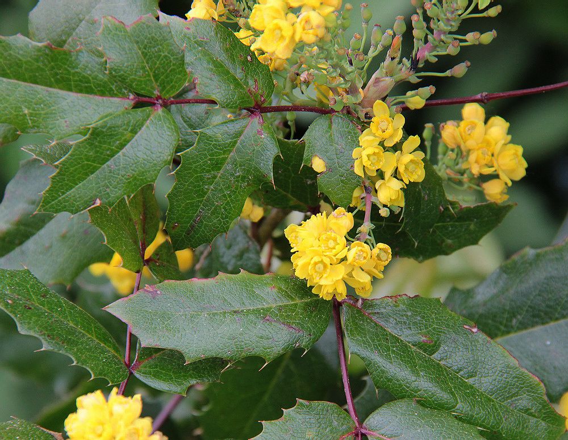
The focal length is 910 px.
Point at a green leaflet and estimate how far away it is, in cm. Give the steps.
Location: (226, 316)
Endpoints: (105, 308), (329, 316)
Apparent size = sqrt((329 - 105)^2 + (316 - 308)^2) = 224 px
Real size ≈ 5.9 cm
Distance = focal length * real size / apparent size = 910 * 5.9 / 224 = 24.0 cm
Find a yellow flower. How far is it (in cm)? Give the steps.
Location: (410, 161)
Endpoints: (410, 136), (410, 181)
Apparent size = 181 - 136 = 45 px
Real size ≈ 1.2 cm
Distance = focal length * real size / apparent size = 910 * 1.2 / 45 = 24.3 cm
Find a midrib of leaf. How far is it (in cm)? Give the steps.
Location: (447, 369)
Endpoints: (346, 302), (556, 427)
Apparent size = sqrt((556 - 346)^2 + (427 - 302)^2) = 244 px
Real size ≈ 6.7 cm
Distance = focal length * real size / apparent size = 910 * 6.7 / 244 = 25.0 cm
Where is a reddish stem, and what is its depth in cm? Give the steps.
Location: (345, 368)
Endpoints: (333, 298), (357, 437)
Apparent size = sqrt((357 - 333)^2 + (437 - 298)^2) = 141 px
Real size ≈ 4.0 cm
Distance = focal length * real size / apparent size = 910 * 4.0 / 141 = 25.8 cm
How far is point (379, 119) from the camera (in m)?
0.242
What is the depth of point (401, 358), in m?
0.248
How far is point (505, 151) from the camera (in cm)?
27.8
